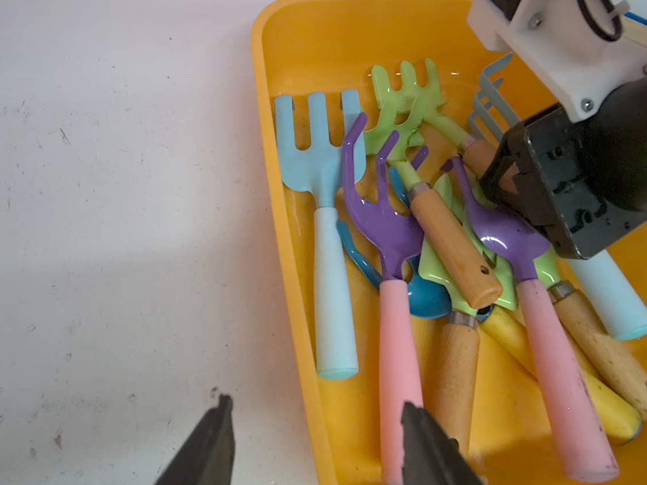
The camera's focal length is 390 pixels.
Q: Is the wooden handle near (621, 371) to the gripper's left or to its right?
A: right
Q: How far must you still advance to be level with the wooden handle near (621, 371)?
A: 11.5 centimetres
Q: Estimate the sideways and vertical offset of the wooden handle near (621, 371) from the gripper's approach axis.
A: right 19.7 centimetres; down 10.9 centimetres
